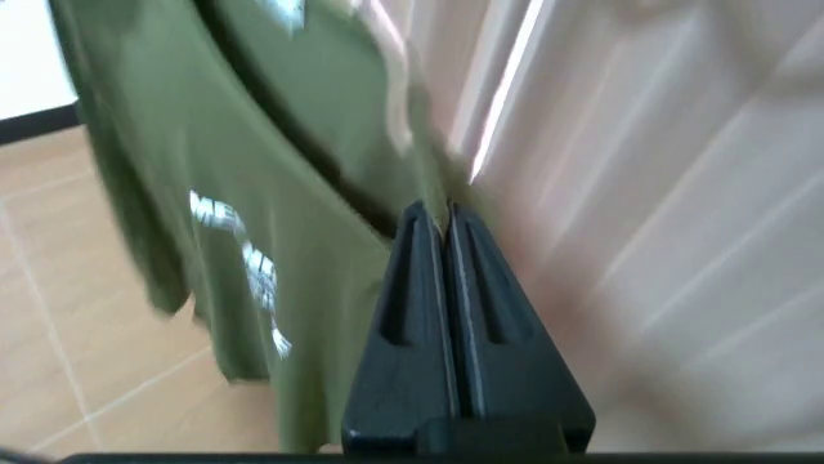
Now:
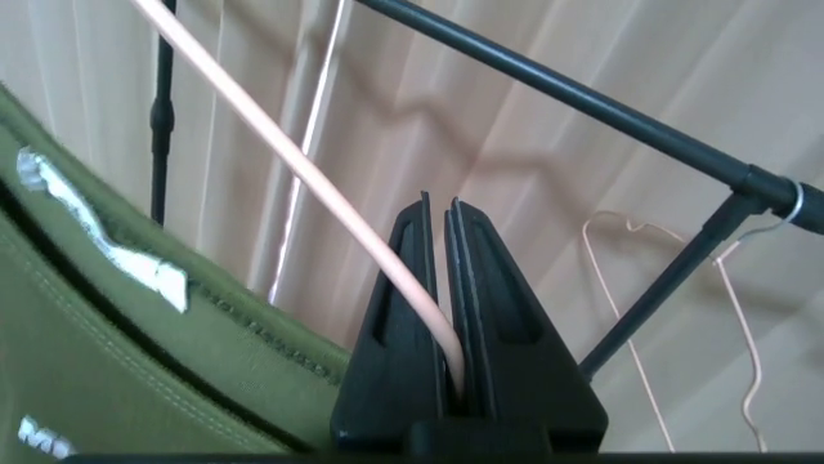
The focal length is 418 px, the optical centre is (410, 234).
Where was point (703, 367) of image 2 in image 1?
out of view
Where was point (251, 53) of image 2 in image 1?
out of view
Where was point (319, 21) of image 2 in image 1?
out of view
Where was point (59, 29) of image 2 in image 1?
out of view
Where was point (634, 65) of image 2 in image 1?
out of view
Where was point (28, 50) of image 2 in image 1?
out of view
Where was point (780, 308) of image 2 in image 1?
out of view
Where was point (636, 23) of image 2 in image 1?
out of view
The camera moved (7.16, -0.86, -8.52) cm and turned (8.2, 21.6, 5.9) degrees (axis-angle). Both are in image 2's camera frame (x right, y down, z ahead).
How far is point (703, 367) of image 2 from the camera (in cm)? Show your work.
In image 1: out of view, so can't triangulate
Depth by eye ≈ 69.5 cm
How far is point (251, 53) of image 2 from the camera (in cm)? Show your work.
In image 1: out of view, so can't triangulate
Depth by eye ≈ 67.6 cm
